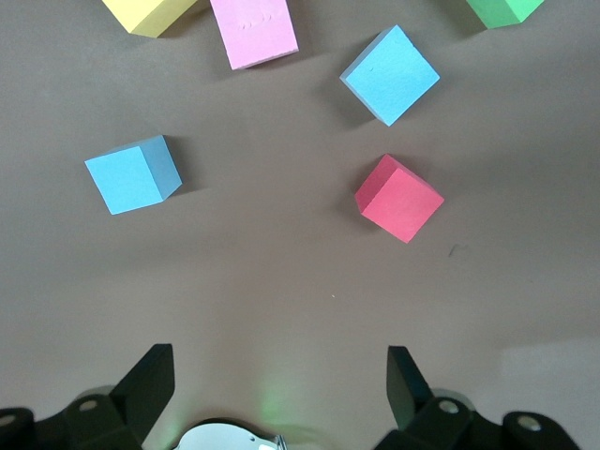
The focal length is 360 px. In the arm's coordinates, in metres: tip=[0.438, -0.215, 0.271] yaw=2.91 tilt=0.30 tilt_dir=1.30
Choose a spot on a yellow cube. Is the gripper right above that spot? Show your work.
Yellow cube: pixel (144, 18)
Going straight down, the gripper lands at: (296, 190)
Gap right in the image ≈ -0.120 m
Gap up in the image ≈ 0.170 m
Image right, in the arm's axes = (cos(yaw), sin(yaw)) = (cos(2.91), sin(2.91)) = (-0.973, 0.230)
Image up, in the arm's axes = (-sin(yaw), cos(yaw)) = (-0.230, -0.973)
Move = gap right × image right + gap up × image up = -0.120 × (-0.973, 0.230) + 0.170 × (-0.230, -0.973) = (0.078, -0.193) m
Target = tip + move = (0.438, -0.215) + (0.078, -0.193) = (0.516, -0.408) m
Distance to move = √(0.078² + (-0.193)²) = 0.208 m
Lined up (within 0.02 m)? 0.208 ≥ 0.02, so no
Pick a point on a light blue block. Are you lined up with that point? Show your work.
Light blue block: pixel (390, 74)
Going straight down, the gripper lands at: (296, 190)
Gap right in the image ≈ 0.087 m
Gap up in the image ≈ 0.123 m
Image right, in the arm's axes = (cos(yaw), sin(yaw)) = (cos(2.91), sin(2.91)) = (-0.973, 0.230)
Image up, in the arm's axes = (-sin(yaw), cos(yaw)) = (-0.230, -0.973)
Move = gap right × image right + gap up × image up = 0.087 × (-0.973, 0.230) + 0.123 × (-0.230, -0.973) = (-0.113, -0.100) m
Target = tip + move = (0.438, -0.215) + (-0.113, -0.100) = (0.325, -0.315) m
Distance to move = √((-0.113)² + (-0.100)²) = 0.151 m
Lined up (within 0.02 m)? 0.151 ≥ 0.02, so no
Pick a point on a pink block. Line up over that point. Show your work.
Pink block: pixel (395, 199)
Going straight down, the gripper lands at: (296, 190)
Gap right in the image ≈ 0.101 m
Gap up in the image ≈ 0.007 m (as if seen from straight overhead; perspective puts the point's pixel below the landing spot)
Image right, in the arm's axes = (cos(yaw), sin(yaw)) = (cos(2.91), sin(2.91)) = (-0.973, 0.230)
Image up, in the arm's axes = (-sin(yaw), cos(yaw)) = (-0.230, -0.973)
Move = gap right × image right + gap up × image up = 0.101 × (-0.973, 0.230) + 0.007 × (-0.230, -0.973) = (-0.100, 0.016) m
Target = tip + move = (0.438, -0.215) + (-0.100, 0.016) = (0.338, -0.199) m
Distance to move = √((-0.100)² + 0.016²) = 0.101 m
Already lined up (within 0.02 m)? 0.101 ≥ 0.02, so no
